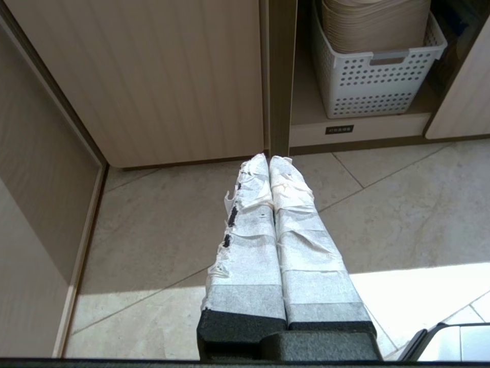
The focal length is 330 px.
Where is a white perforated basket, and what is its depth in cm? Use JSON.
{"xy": [368, 87], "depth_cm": 80.7}
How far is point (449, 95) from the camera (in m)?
0.745
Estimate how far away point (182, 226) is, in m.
0.830
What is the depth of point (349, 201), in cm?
83.5
